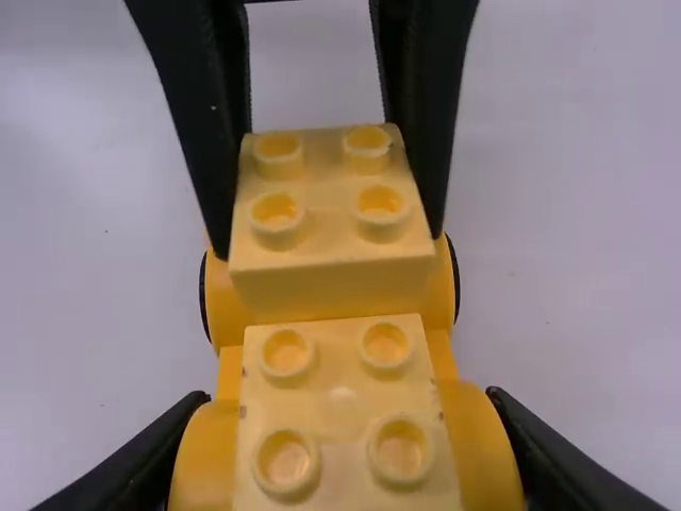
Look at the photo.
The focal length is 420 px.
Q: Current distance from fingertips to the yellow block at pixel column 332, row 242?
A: 0.046 m
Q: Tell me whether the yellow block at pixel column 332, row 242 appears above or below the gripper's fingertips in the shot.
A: above
